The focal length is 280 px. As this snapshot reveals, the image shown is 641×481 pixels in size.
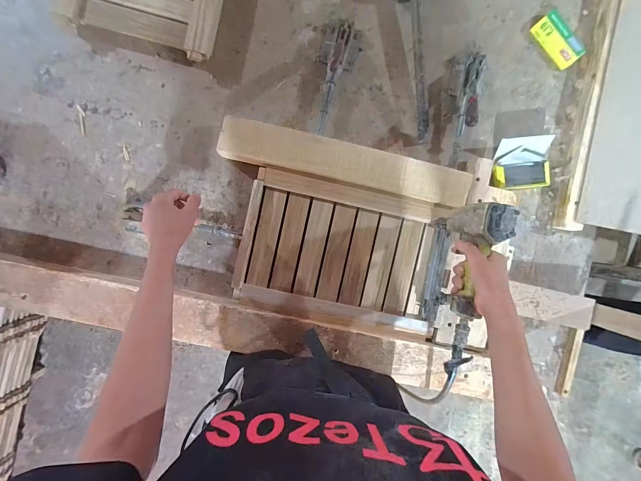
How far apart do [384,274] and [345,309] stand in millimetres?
117

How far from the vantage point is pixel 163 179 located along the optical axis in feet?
2.013

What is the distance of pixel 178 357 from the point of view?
4.476 feet

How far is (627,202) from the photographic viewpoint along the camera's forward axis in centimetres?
64.7

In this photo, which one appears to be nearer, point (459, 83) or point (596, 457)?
point (459, 83)

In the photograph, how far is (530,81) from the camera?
0.657 m

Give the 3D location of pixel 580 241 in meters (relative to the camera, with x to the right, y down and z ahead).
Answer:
(0.622, 0.003, 0.682)

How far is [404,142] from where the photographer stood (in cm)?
65.2

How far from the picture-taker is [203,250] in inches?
24.86

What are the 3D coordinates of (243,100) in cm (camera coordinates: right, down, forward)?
(-16.9, -30.8, 62.5)

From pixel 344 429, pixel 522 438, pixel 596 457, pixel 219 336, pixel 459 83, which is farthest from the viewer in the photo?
pixel 596 457

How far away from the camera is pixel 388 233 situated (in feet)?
2.075

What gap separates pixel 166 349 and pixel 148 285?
9.4 centimetres

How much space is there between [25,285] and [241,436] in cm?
61.0

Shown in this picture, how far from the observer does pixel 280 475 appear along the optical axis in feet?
0.655

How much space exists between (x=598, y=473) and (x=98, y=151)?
260.2cm

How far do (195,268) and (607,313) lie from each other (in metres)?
0.897

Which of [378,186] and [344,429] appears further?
[378,186]

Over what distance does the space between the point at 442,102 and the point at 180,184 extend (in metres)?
0.619

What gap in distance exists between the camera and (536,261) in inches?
26.88

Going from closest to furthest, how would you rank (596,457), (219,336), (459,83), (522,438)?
1. (522,438)
2. (219,336)
3. (459,83)
4. (596,457)

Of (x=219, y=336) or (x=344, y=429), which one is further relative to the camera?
(x=219, y=336)

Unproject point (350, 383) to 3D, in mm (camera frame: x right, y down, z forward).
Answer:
(47, 222, 442)
